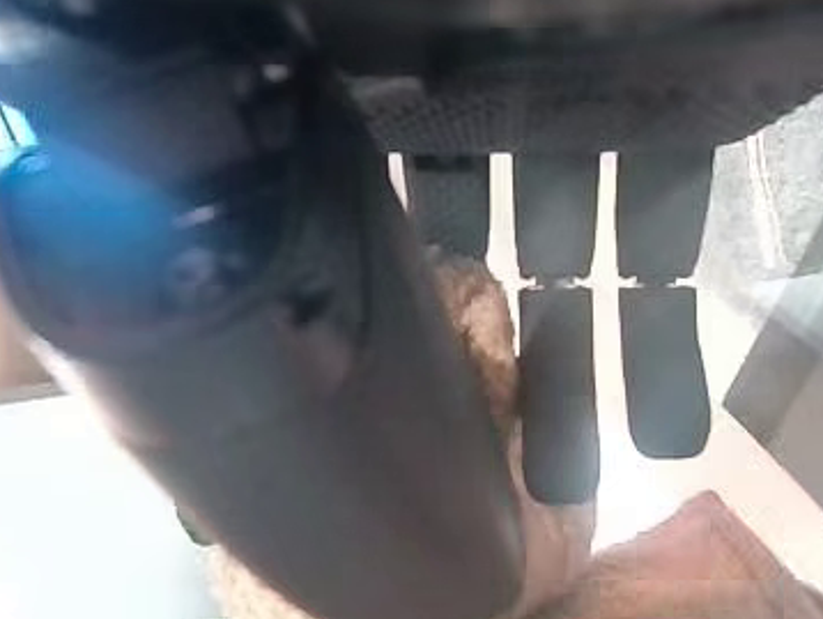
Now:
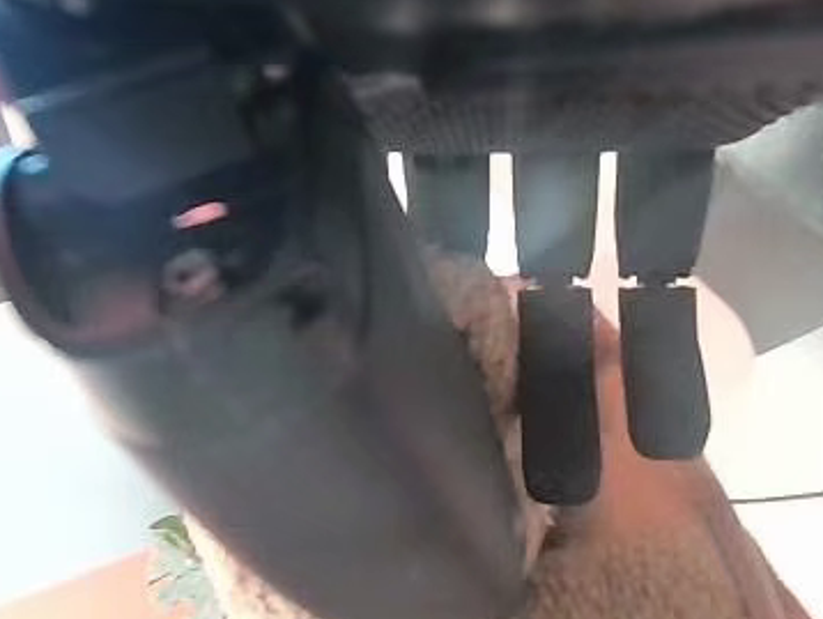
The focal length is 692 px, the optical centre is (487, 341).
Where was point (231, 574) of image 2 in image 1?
on the gripper
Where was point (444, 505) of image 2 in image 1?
on the gripper
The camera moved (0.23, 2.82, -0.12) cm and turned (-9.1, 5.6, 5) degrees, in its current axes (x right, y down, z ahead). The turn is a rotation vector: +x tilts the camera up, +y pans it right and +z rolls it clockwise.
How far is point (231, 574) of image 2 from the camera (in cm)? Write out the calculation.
In image 1: it moves with the camera, so can't triangulate
Depth by eye ≈ 8.3 cm
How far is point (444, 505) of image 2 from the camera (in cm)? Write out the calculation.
In image 1: it moves with the camera, so can't triangulate
Depth by eye ≈ 7.5 cm
